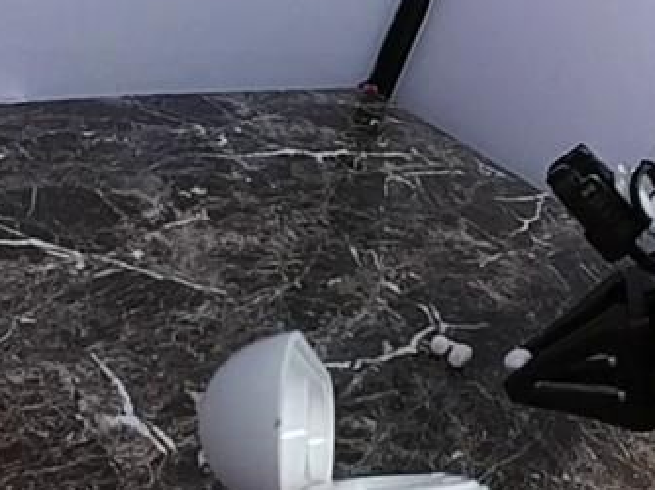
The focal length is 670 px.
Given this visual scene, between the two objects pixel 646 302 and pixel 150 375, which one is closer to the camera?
pixel 646 302

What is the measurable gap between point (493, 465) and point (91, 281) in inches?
9.87

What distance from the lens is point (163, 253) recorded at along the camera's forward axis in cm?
42.7

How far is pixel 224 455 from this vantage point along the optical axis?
0.08 meters

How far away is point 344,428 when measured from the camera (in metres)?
0.35

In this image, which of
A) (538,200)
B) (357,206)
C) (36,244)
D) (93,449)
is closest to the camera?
(93,449)

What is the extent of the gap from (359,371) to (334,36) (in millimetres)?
586

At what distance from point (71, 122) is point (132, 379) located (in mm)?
291

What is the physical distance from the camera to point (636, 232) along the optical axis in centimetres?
29.6

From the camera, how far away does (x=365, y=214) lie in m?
0.57

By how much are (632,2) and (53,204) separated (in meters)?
0.71

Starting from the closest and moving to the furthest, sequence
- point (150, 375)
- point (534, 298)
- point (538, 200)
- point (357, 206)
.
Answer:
point (150, 375), point (534, 298), point (357, 206), point (538, 200)

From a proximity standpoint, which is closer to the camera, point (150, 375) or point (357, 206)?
point (150, 375)

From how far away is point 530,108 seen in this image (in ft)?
2.84

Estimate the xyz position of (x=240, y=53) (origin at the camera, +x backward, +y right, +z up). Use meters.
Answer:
(-0.750, -0.102, 0.218)

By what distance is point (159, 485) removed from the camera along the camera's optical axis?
27.6 centimetres

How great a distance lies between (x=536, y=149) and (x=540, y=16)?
0.18 meters

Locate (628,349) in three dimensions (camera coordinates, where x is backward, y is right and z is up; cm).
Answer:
(-29.7, 14.3, -5.2)

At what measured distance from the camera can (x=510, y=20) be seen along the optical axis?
2.818ft

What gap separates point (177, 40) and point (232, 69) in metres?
0.10

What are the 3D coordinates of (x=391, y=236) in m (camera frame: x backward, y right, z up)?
(-0.558, 0.053, 0.007)

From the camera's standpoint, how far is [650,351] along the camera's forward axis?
0.29m

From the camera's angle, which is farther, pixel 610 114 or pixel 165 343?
pixel 610 114
